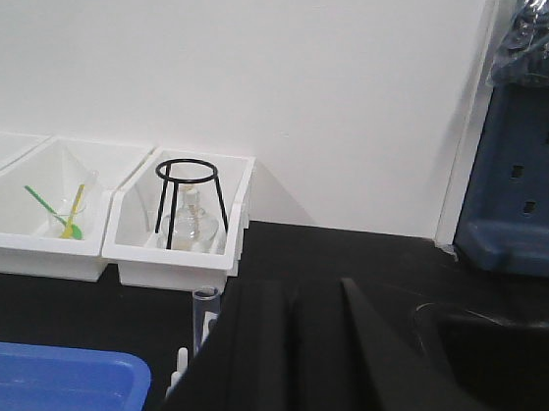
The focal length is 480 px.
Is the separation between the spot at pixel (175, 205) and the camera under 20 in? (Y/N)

N

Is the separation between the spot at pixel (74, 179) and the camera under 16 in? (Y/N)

N

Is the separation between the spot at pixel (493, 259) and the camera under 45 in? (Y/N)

Y

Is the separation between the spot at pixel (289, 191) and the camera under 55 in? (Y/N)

Y

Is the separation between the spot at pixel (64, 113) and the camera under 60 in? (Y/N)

Y

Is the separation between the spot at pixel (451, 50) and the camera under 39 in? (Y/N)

Y

